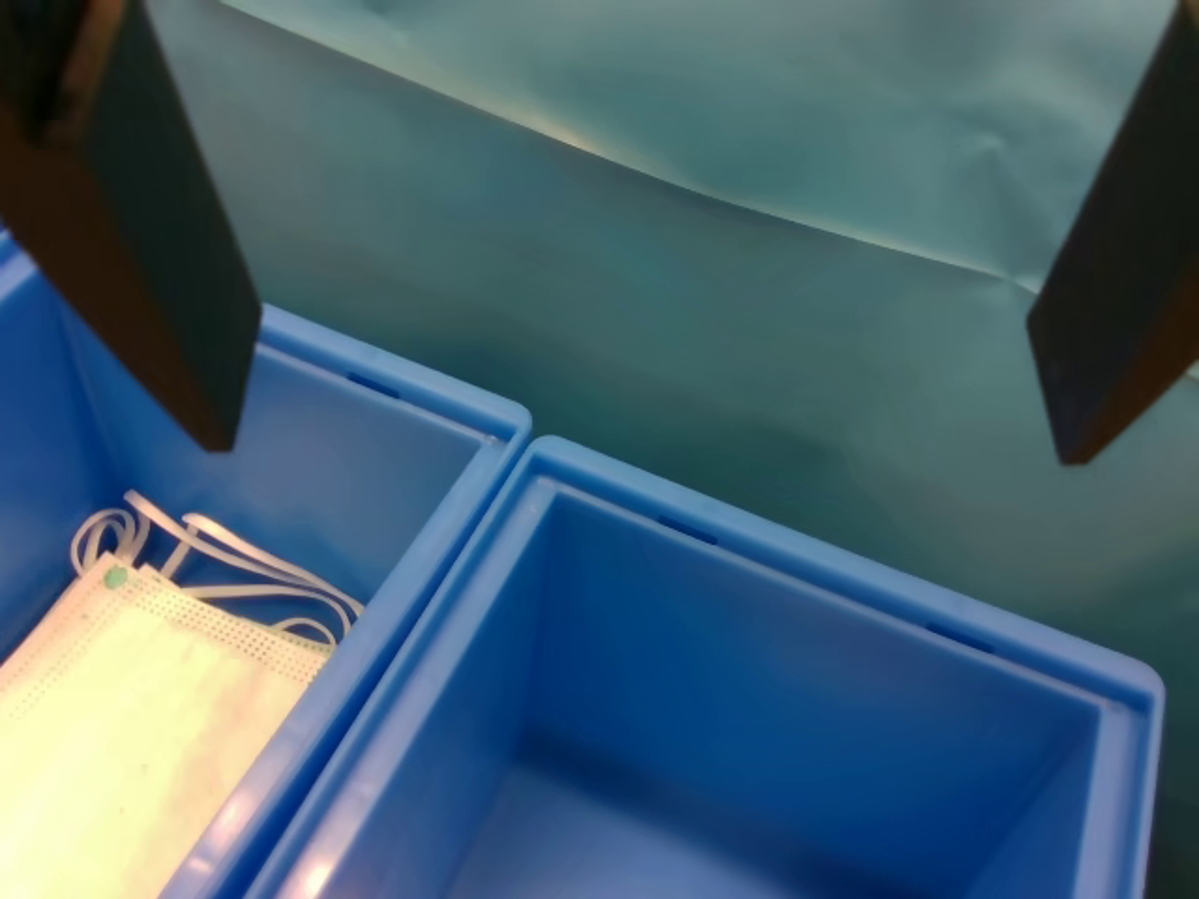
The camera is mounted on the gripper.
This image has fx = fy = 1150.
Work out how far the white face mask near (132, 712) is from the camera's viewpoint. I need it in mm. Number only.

338

